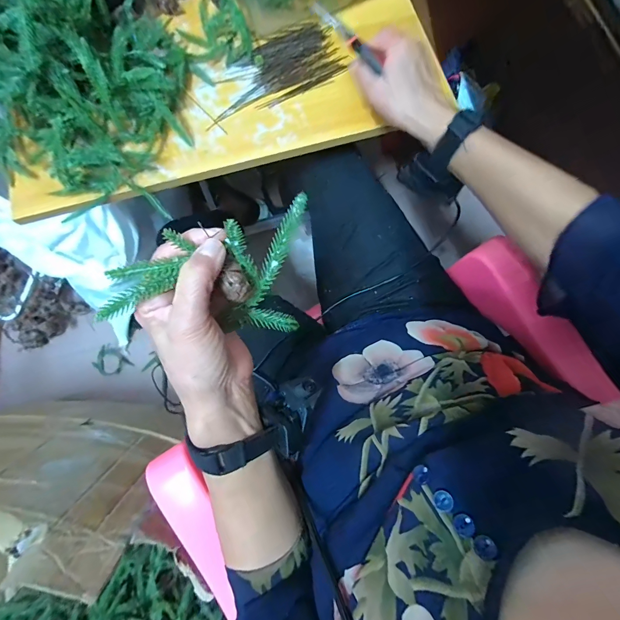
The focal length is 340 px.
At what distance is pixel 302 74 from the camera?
0.466 meters

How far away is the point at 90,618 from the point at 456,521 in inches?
31.47

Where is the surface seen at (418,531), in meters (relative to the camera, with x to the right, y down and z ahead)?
(0.066, 0.135, 0.205)

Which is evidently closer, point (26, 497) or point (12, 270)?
point (26, 497)

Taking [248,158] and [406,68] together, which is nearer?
[406,68]

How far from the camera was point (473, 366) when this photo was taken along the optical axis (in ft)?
1.015

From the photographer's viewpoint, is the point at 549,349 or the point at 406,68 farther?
the point at 549,349

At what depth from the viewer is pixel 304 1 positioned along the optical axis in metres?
0.496

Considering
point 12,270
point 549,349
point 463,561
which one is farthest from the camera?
point 12,270

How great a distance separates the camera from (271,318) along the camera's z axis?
10.59 inches

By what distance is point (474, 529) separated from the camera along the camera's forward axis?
204 mm

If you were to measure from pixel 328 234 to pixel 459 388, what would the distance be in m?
0.321

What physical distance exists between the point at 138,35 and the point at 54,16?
107 mm

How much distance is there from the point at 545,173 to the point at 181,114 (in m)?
0.441

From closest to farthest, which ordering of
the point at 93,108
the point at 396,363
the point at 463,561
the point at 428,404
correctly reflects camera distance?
the point at 463,561 → the point at 428,404 → the point at 396,363 → the point at 93,108

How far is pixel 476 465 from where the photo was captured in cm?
23.6

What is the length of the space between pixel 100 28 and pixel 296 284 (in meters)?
0.623

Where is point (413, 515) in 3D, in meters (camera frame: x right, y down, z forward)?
(0.065, 0.129, 0.211)

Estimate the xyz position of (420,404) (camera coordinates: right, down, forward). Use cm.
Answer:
(9.4, 8.0, 28.6)

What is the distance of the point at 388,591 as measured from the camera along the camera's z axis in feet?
0.634

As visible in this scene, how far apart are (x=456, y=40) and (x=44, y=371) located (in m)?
1.337

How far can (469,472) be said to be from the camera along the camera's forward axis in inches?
9.14

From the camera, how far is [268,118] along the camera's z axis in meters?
0.449
